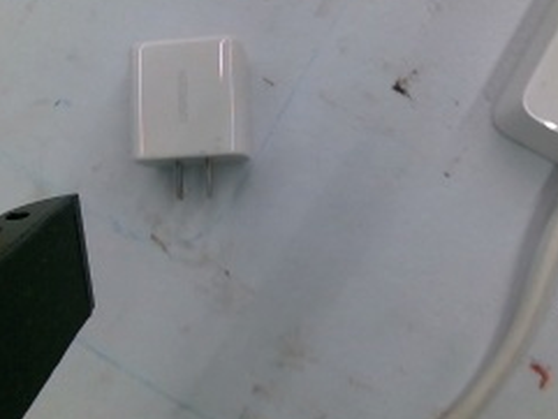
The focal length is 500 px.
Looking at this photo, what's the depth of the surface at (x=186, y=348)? 221 millimeters
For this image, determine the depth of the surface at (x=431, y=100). 220 millimeters
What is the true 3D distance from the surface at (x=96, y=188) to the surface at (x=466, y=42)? 177 millimeters
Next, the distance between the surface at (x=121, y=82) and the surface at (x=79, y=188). 52 millimeters
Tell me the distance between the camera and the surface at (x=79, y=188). 227 millimeters
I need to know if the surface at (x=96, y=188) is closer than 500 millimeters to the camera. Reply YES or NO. YES
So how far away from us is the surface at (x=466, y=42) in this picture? 220 millimeters
